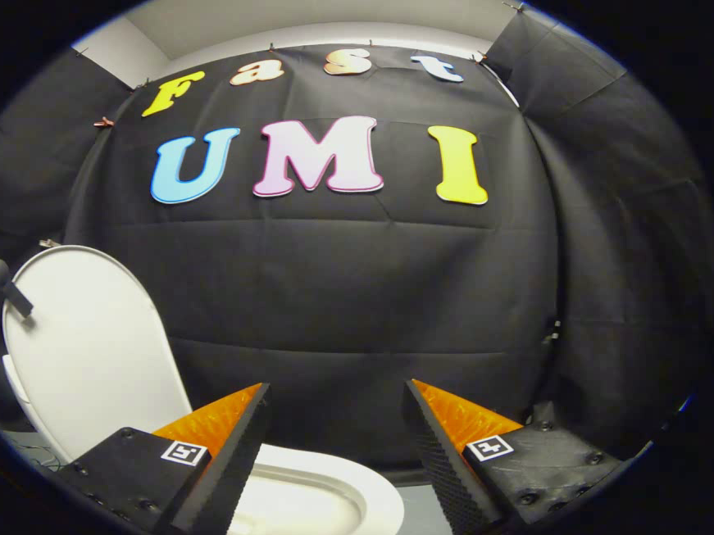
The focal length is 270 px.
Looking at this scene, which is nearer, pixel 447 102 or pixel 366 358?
pixel 366 358

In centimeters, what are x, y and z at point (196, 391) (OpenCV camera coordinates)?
(-48.3, 42.9, 62.9)

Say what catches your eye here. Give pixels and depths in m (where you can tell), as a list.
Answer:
- rounded knob (2, 278)
- small square marker tag (184, 452): 0.056 m

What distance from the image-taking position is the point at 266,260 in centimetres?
68.9

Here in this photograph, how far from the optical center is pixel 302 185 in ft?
2.35

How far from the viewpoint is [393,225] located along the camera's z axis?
28.02 inches

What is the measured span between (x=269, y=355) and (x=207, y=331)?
19.8 centimetres

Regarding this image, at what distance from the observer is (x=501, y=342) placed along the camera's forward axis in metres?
0.69

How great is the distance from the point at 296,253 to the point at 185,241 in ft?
1.15

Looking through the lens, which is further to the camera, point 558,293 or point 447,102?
point 447,102

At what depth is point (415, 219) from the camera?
0.71 metres

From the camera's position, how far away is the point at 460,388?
670 millimetres

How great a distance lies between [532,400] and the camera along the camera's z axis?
67.5cm

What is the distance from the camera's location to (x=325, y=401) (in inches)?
25.62

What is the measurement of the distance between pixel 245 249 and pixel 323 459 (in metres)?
0.61

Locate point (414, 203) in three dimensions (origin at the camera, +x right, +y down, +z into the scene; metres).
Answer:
(0.161, -0.204, 0.719)

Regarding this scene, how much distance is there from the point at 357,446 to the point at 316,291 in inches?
22.17

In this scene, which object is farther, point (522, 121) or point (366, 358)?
point (522, 121)
